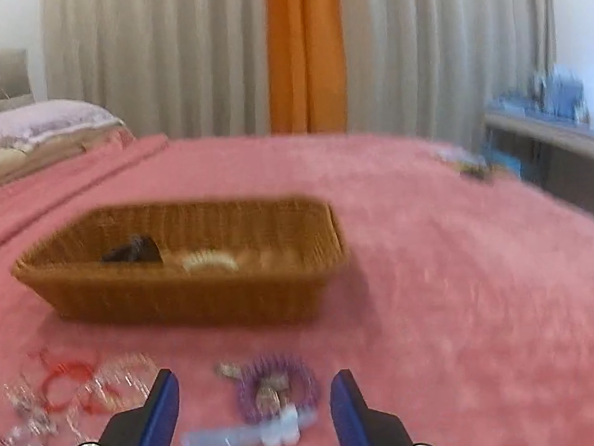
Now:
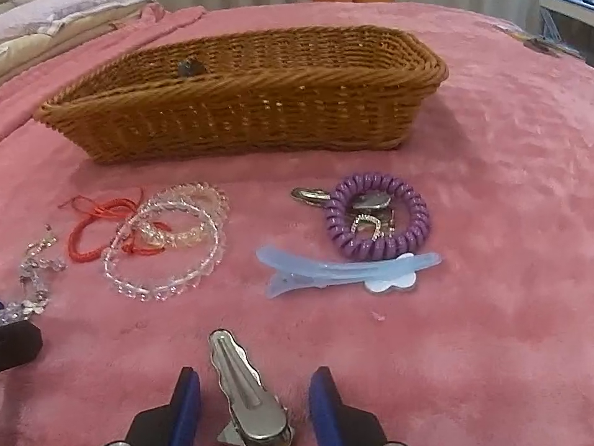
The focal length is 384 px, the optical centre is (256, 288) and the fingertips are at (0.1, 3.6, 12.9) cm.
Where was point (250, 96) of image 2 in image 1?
[185, 287]
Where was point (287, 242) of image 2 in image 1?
[205, 411]
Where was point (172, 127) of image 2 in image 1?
[123, 301]
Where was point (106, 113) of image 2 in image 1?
[71, 284]
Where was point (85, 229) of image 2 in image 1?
[52, 382]
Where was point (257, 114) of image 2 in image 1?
[191, 298]
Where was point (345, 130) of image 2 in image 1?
[262, 311]
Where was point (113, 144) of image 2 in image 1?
[75, 306]
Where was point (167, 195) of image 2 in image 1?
[116, 365]
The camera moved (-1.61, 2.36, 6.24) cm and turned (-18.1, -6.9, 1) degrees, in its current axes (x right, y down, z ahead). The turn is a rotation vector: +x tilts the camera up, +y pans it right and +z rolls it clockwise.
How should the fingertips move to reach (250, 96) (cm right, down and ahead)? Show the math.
Same point in image 1: (185, 287)
Lens distortion: too large to triangulate
Estimated depth ≈ 19.6 cm
Right of the camera ≈ -0.4 cm
Down from the camera ≈ -10.8 cm
From the fingertips = (right, down, depth) - fingertips = (-0.4, -10.8, 19.6) - (0.1, 3.6, 12.9) = (-0.5, -14.4, 6.7) cm
Between the fingers? no
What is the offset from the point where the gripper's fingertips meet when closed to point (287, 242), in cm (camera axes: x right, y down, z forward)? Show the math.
Same point in image 1: (205, 411)
Lens distortion: too large to triangulate
Estimated depth ≈ 17.8 cm
Right of the camera = (x - centre x) · depth / focal length = (287 - 256) · 17.8 / 384 = 1.4 cm
Down from the camera = (y - centre y) · depth / focal length = (242 - 288) · 17.8 / 384 = -2.1 cm
From the fingertips = (right, down, depth) - fingertips = (1.4, -2.1, 17.8) - (0.1, 3.6, 12.9) = (1.3, -5.7, 4.9) cm
Between the fingers? no
